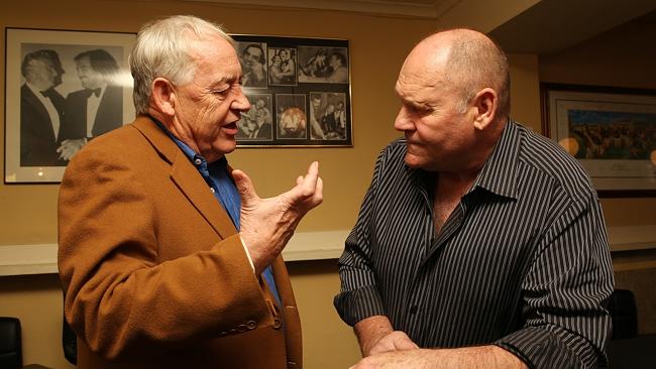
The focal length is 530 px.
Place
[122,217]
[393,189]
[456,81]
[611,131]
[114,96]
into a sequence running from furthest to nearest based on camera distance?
[611,131], [114,96], [393,189], [456,81], [122,217]

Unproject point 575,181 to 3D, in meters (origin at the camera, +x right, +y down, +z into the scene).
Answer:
(0.55, -0.01, 1.19)

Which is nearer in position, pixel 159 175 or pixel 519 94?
pixel 159 175

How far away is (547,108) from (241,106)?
2827 mm

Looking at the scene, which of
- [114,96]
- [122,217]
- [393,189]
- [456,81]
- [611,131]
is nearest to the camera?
[122,217]

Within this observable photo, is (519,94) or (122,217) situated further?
(519,94)

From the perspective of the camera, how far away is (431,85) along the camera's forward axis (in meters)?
1.28

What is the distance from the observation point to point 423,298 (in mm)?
1312

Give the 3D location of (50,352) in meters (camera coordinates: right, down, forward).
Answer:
(-1.55, 0.94, 2.99)

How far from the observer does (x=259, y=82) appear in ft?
10.9

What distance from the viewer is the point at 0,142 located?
2979mm

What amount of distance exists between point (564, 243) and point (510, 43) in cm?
245

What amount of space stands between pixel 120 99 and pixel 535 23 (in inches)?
94.0

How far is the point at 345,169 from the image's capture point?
347 centimetres

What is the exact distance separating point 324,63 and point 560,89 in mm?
1657

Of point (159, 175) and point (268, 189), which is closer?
point (159, 175)

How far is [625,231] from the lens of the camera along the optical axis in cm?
367

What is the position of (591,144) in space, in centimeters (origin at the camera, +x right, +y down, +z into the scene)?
(183, -28, 371)

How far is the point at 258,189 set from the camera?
10.8 ft

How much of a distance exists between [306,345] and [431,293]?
219 cm

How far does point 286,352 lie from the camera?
1353 mm

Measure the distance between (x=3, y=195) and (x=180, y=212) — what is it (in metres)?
2.37

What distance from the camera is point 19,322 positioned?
2.84 meters
